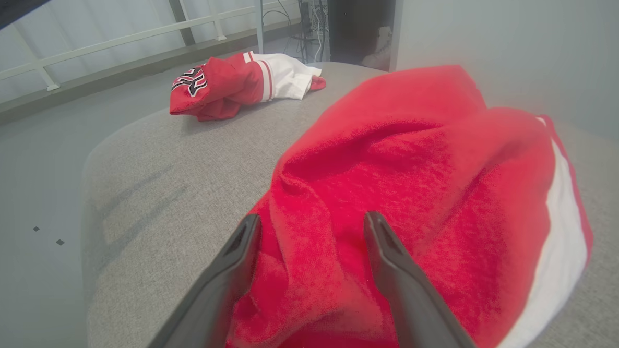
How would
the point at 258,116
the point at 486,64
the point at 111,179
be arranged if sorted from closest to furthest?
the point at 111,179 < the point at 258,116 < the point at 486,64

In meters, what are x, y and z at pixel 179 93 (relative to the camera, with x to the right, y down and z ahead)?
(-0.156, -0.097, 0.306)

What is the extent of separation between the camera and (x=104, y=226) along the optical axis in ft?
0.694

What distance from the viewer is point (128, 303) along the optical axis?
157 millimetres

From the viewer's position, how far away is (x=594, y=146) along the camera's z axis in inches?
9.20

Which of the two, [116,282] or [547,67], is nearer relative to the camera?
[116,282]

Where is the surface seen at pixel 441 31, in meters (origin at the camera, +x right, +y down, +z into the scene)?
(0.305, -0.328, 0.587)

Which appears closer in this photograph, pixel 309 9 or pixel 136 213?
pixel 136 213

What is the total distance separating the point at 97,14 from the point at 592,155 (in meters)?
2.064

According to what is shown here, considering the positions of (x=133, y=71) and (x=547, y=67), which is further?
(x=133, y=71)

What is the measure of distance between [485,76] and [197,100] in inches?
22.88

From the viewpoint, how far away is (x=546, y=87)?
467mm

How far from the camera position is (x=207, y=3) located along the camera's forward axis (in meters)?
1.573

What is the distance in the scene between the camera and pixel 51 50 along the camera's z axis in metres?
1.385

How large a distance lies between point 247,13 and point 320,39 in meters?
0.879

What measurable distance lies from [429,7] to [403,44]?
0.109 metres

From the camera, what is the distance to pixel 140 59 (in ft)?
5.201

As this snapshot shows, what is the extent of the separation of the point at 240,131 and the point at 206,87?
0.062 metres

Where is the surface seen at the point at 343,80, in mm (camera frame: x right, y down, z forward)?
(56, -155, 426)

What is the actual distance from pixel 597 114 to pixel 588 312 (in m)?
0.496

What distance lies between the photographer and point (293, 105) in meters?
0.348

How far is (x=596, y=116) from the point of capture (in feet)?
1.384

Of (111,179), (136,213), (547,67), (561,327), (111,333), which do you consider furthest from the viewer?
(547,67)
